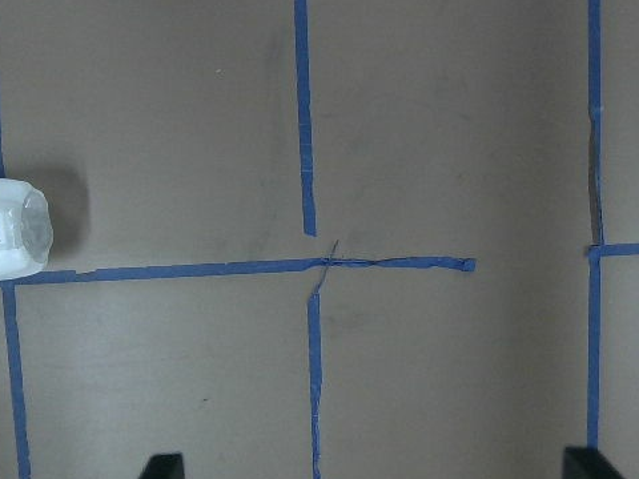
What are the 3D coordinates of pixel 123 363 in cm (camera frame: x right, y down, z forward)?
(-15.9, 10.1, 50.1)

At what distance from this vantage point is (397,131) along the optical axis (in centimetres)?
49.6

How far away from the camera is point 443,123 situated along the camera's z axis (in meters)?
0.497

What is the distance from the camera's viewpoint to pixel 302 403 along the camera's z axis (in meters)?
0.510

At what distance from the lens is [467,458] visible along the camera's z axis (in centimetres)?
52.0

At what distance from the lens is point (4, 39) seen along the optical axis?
1.564ft

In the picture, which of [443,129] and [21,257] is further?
[443,129]

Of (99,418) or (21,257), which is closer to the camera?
(21,257)

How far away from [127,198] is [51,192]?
59 millimetres

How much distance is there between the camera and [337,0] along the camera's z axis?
48.6cm

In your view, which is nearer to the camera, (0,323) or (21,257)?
(21,257)

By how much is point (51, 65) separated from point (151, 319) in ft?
0.699

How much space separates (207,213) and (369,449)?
23.7 centimetres

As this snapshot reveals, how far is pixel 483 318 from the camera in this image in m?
0.511

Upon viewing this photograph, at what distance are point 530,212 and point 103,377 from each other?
0.373 metres

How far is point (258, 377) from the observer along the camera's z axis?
50.6cm

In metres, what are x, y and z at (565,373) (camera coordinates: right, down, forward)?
(0.206, 0.112, 0.518)

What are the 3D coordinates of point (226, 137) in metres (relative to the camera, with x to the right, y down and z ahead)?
(-0.073, -0.081, 0.490)

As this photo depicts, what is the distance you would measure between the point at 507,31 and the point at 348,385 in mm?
314

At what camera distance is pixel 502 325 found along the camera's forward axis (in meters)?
0.512

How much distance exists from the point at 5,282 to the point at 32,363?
6.9cm
